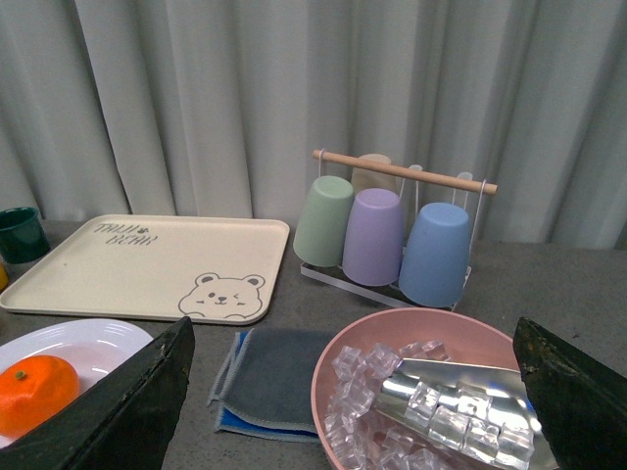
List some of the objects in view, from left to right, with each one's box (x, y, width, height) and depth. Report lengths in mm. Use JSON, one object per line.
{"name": "cream bear tray", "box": [0, 215, 289, 109], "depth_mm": 607}
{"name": "orange fruit", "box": [0, 355, 79, 84], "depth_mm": 353}
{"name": "white plate", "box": [0, 319, 153, 75], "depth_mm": 445}
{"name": "dark green cup", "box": [0, 208, 50, 56], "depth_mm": 622}
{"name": "dark gray cloth", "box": [209, 328, 125, 114], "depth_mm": 406}
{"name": "plastic cup", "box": [293, 175, 61, 92], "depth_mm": 502}
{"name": "pink bowl", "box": [311, 307, 208, 163], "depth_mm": 377}
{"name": "clear ice cube", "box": [332, 346, 35, 35], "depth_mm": 349}
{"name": "plastic cup", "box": [342, 188, 62, 99], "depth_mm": 473}
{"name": "plastic cup", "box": [351, 154, 47, 41], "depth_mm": 572}
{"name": "clear ice cube", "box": [365, 343, 35, 35], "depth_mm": 354}
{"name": "metal ice scoop", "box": [373, 359, 184, 111], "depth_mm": 332}
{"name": "plastic cup", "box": [399, 203, 72, 104], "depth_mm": 430}
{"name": "clear ice cube", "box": [405, 381, 36, 48], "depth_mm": 310}
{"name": "clear ice cube", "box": [422, 340, 29, 21], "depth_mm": 371}
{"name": "clear ice cube", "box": [428, 405, 42, 44], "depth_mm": 294}
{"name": "clear ice cube", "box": [457, 383, 36, 37], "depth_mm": 305}
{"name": "clear ice cube", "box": [460, 418, 40, 45], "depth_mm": 280}

